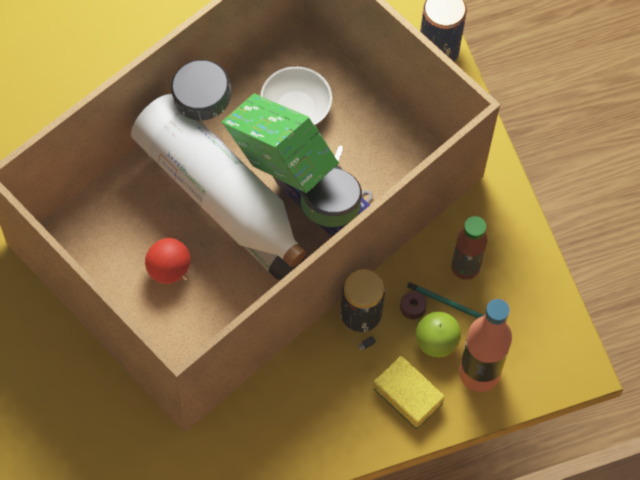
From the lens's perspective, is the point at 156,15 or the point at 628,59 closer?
the point at 156,15

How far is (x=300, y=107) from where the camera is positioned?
2.66 meters

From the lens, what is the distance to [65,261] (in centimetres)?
231.6

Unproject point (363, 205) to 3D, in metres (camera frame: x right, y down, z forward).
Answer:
(0.062, -0.049, 2.479)

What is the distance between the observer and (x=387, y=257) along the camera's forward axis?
2558mm

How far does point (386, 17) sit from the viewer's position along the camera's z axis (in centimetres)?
250.7

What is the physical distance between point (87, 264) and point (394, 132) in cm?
50.8

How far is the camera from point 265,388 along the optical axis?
2473 mm

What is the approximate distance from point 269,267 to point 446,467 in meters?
0.81

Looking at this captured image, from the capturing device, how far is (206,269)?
2547 millimetres

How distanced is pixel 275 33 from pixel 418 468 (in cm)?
89.8

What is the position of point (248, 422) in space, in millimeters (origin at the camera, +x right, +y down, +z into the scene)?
(-101, 258, 2450)

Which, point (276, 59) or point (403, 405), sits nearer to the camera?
point (403, 405)

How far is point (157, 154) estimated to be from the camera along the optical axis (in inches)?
98.34

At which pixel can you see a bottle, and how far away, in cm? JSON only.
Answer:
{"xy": [486, 348], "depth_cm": 234.3}

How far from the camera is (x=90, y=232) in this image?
8.427 feet

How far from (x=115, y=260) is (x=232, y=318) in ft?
0.64

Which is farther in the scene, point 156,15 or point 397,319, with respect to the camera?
point 156,15

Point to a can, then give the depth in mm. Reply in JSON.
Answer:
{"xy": [333, 199], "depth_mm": 2433}
